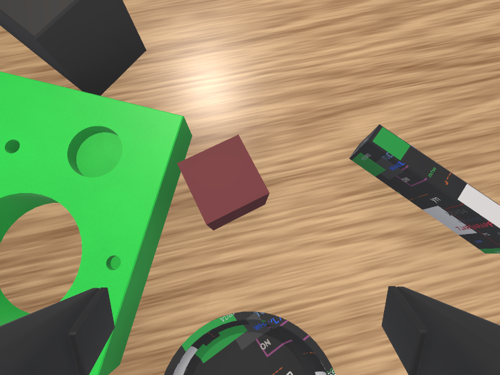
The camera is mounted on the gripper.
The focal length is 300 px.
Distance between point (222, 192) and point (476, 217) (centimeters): 11.0
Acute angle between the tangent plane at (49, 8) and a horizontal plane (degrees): 0
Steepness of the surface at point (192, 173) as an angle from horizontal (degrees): 0
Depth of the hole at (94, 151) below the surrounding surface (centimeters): 0.7
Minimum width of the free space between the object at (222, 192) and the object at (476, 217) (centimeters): 5.1
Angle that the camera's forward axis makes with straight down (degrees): 13
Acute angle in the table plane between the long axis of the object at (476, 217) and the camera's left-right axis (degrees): 37
